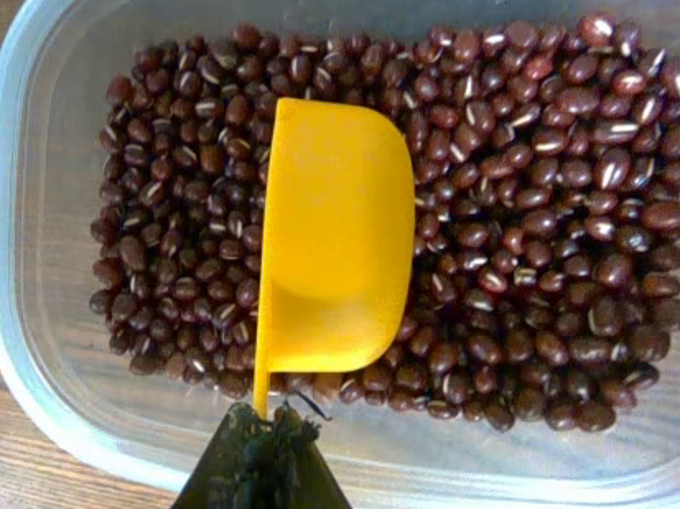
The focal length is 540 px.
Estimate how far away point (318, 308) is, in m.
0.103
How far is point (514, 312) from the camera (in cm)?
12.6
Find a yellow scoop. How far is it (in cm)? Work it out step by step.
Pixel: (341, 214)
Edge pixels: (329, 370), (346, 106)
Apparent size = sqrt((346 - 329)^2 + (370 - 106)^2) = 265 px
True size: about 5.5 cm
Depth = focal length * true size / apparent size = 540 * 5.5 / 265 = 11.2 cm
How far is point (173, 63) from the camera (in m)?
0.138
